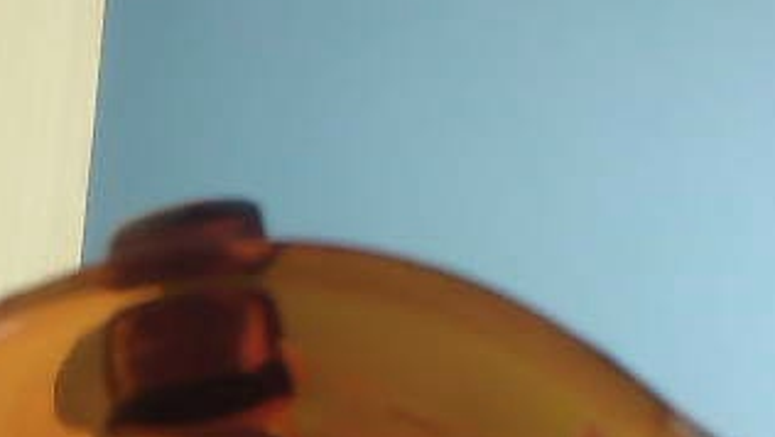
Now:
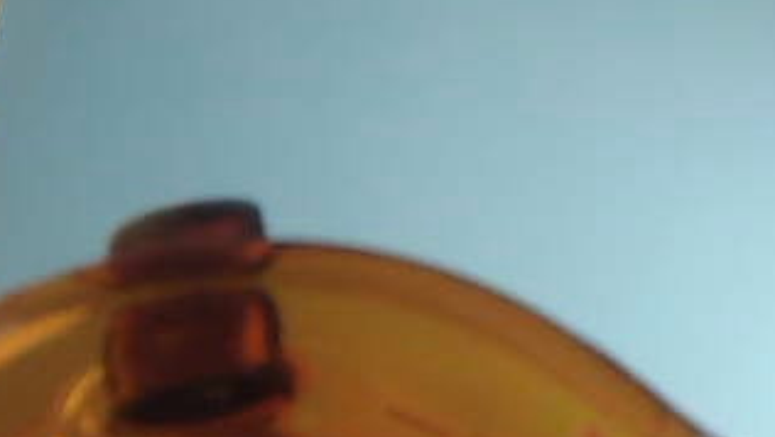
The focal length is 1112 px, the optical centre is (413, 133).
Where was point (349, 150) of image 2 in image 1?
[465, 90]
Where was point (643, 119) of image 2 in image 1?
[765, 18]
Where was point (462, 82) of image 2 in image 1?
[571, 6]
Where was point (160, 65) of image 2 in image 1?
[270, 29]
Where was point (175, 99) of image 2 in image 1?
[289, 61]
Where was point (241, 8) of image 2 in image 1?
out of view
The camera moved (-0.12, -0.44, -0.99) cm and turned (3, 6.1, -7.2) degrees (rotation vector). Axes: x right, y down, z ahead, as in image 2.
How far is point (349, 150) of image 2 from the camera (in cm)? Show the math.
Same point in image 1: (465, 90)
Lens distortion: small
Corrected for the turn = (465, 90) rotated by (-3, -6.1, 7.2) degrees = (348, 148)
Shift in y = 148 - 150 = -2 px, too small to triangulate
Estimated depth: about 202.4 cm
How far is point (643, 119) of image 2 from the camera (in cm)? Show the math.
Same point in image 1: (765, 18)
Lens distortion: small
Corrected for the turn = (765, 18) rotated by (-3, -6.1, 7.2) degrees = (646, 115)
Shift in y = 115 - 119 = -4 px, too small to triangulate
Estimated depth: about 210.0 cm
